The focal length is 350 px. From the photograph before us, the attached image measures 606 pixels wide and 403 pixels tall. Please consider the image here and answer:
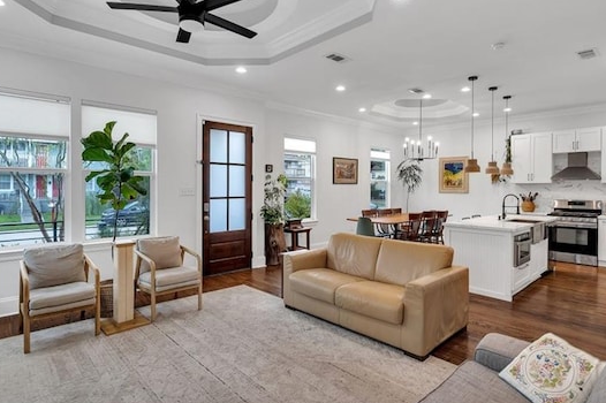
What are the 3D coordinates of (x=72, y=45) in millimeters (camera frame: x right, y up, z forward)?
(-2602, 1767, 3987)

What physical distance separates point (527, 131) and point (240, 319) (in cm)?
685

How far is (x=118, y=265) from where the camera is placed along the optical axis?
366 cm

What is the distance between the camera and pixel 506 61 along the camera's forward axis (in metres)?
4.22

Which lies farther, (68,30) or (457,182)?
(457,182)

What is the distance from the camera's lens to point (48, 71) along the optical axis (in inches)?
160

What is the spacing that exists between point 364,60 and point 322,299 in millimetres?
2888

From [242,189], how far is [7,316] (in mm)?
3275

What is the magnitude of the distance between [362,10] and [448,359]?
313 cm

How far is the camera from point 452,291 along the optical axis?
10.2ft

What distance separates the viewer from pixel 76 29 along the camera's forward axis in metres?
3.60

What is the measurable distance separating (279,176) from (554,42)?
14.7ft

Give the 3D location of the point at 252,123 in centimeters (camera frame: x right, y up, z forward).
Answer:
(-84, 133, 594)

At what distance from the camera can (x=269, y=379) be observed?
262 centimetres

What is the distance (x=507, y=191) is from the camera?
7.49 meters

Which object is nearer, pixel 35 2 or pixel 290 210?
pixel 35 2

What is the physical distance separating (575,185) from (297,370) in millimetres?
6776

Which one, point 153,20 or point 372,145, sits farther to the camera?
point 372,145

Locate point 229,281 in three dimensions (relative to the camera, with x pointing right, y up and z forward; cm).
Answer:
(-106, -116, 524)

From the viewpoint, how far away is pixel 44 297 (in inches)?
122

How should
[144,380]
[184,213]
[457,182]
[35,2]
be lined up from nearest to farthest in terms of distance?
[144,380] < [35,2] < [184,213] < [457,182]

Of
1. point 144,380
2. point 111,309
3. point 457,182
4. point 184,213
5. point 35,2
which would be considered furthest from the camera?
point 457,182

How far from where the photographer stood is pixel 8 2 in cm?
311
